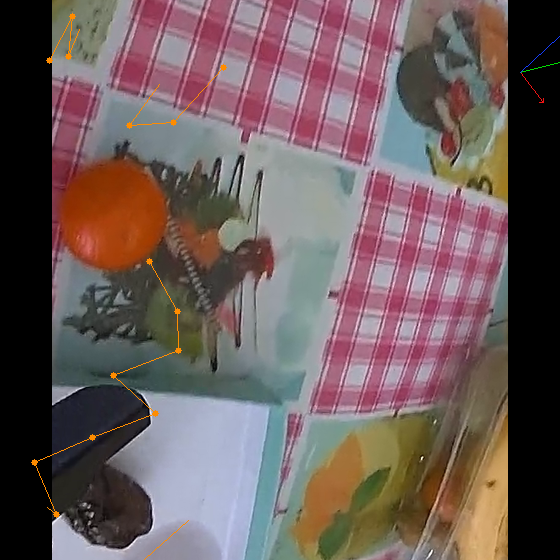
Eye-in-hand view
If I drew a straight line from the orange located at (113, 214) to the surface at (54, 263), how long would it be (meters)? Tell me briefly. Roughly 0.043 metres in a straight line.
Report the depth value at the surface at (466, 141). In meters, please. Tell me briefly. About 0.267 metres.
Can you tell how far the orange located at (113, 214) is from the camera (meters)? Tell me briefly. 0.170 metres or so.
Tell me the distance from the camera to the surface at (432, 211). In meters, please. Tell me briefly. Somewhere near 0.266 metres.
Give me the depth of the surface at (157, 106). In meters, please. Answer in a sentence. I'd say 0.195 metres.
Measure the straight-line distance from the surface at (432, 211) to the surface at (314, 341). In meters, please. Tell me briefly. 0.093 metres
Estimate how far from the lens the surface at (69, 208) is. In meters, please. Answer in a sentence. That's 0.169 metres.
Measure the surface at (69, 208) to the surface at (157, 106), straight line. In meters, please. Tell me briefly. 0.057 metres or so.
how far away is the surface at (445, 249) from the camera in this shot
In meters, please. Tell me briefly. 0.276 metres or so.
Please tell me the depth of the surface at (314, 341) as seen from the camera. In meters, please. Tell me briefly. 0.250 metres.
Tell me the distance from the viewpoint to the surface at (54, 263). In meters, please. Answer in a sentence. It's about 0.193 metres away.
